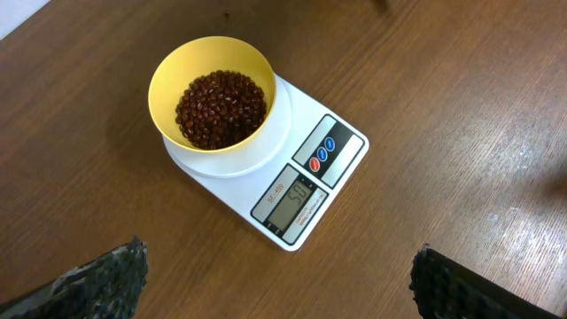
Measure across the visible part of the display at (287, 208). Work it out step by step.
Real size ≈ 5.3 cm
Edge pixels: (274, 225), (305, 185)
Size in the image = √((305 − 274)² + (225 − 185)²) = 51 px
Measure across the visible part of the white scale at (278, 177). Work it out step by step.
Real size ≈ 15.2 cm
Edge pixels: (224, 202), (307, 95)
Size in the image = √((307 − 224)² + (202 − 95)²) = 135 px
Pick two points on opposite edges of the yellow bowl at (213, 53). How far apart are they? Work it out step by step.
Real size ≈ 11.8 cm
Edge pixels: (149, 94), (275, 94)
Size in the image = 275 − 149 = 126 px
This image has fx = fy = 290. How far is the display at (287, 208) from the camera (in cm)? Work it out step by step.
Distance from the camera = focal length × real size ÷ size in the image = 290 × 5.3 ÷ 51 = 30.1 cm
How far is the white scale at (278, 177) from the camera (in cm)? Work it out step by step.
Distance from the camera = focal length × real size ÷ size in the image = 290 × 15.2 ÷ 135 = 32.7 cm
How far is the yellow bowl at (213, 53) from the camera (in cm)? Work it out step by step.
Distance from the camera = focal length × real size ÷ size in the image = 290 × 11.8 ÷ 126 = 27.2 cm
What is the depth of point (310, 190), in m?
0.308
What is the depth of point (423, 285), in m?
0.094
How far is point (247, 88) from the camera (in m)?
0.308
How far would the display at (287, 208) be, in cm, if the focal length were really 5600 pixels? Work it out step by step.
Distance from the camera = focal length × real size ÷ size in the image = 5600 × 5.3 ÷ 51 = 582.0 cm
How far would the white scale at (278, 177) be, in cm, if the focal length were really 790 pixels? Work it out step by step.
Distance from the camera = focal length × real size ÷ size in the image = 790 × 15.2 ÷ 135 = 88.9 cm
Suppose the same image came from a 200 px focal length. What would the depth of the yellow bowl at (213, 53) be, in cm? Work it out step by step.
Distance from the camera = focal length × real size ÷ size in the image = 200 × 11.8 ÷ 126 = 18.7 cm
